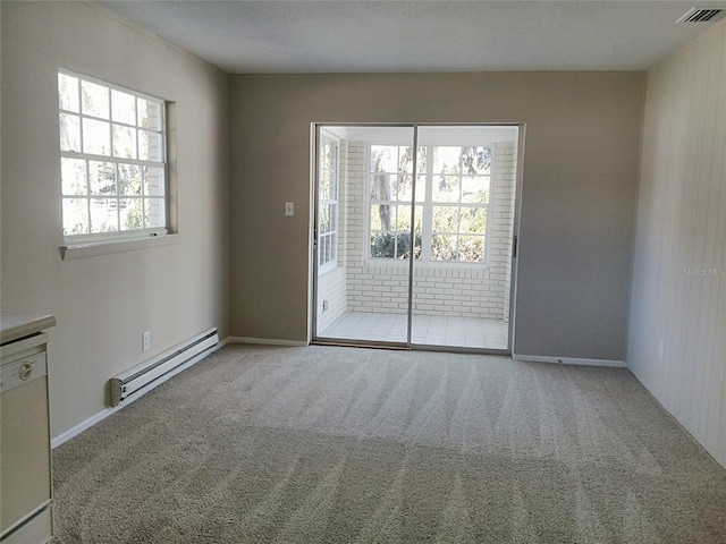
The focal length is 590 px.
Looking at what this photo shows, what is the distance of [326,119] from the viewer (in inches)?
199

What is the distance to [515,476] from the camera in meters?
2.85

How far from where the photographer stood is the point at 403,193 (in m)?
6.80

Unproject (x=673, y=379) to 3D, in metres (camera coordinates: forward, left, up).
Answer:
(3.76, -1.98, -0.68)

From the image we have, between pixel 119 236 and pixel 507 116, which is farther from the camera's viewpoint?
pixel 507 116

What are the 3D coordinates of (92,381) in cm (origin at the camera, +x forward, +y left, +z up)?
(338, 156, -63)

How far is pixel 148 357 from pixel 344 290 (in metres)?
3.20

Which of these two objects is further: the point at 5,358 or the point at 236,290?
the point at 236,290

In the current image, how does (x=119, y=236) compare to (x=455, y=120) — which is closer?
(x=119, y=236)

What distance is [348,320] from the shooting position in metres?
6.58

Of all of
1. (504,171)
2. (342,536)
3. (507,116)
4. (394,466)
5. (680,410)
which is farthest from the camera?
(504,171)

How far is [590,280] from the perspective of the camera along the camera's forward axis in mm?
4832

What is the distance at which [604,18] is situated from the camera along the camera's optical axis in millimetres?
3293

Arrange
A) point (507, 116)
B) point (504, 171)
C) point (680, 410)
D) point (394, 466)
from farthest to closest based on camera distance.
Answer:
point (504, 171) → point (507, 116) → point (680, 410) → point (394, 466)

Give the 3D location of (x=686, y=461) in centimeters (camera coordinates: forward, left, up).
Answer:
(305, -168, -99)

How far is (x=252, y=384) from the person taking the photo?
4137mm

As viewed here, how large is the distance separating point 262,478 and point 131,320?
1.57 meters

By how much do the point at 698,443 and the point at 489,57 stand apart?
2873 mm

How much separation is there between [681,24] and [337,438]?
9.99 ft

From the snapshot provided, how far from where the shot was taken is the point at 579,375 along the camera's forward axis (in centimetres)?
457

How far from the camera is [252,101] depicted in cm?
513

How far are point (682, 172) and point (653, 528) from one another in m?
2.32

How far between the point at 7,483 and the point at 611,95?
15.3 ft
